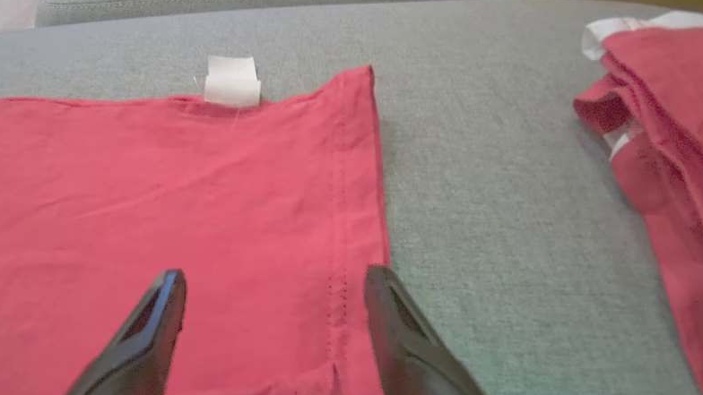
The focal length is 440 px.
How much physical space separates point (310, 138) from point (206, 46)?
0.406 feet

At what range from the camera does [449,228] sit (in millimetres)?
168

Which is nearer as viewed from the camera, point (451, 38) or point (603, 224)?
point (603, 224)

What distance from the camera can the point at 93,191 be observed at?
0.166 metres

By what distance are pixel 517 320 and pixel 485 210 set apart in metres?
0.047

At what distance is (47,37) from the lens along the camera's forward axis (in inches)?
11.26

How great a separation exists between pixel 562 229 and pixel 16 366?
0.187 m

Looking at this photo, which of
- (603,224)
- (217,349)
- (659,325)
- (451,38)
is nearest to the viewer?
(217,349)

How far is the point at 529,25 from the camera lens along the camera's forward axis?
12.16 inches

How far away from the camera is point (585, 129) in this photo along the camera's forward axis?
0.718ft

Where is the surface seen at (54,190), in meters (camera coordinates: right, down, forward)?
(-0.121, -0.004, 0.164)

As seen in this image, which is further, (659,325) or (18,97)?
(18,97)

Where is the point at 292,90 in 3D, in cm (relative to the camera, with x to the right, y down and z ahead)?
(-3.0, -5.3, 22.8)

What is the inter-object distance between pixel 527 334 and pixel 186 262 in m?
0.111

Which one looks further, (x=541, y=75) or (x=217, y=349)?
(x=541, y=75)

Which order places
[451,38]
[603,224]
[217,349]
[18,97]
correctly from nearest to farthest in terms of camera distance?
[217,349] < [603,224] < [18,97] < [451,38]

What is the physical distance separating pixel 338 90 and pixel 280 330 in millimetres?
121

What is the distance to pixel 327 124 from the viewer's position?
199 mm

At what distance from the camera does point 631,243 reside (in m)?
0.171

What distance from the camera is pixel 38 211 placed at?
0.155 meters

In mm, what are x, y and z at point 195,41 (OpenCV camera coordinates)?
(-97, -98, 276)

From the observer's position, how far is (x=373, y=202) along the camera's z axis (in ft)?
0.547

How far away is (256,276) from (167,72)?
15.6 centimetres
